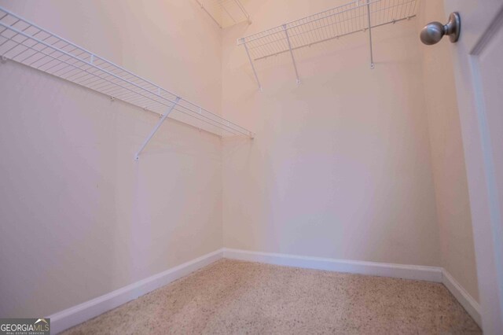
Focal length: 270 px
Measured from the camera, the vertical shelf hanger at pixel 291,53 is 168.2 cm away.
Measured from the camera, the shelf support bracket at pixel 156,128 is 127.1 cm away.
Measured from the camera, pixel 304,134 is 169.7 cm away.
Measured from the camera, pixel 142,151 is 132.7 cm away.
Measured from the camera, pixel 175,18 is 159.6 cm away.
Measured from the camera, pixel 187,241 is 155.7 cm away.
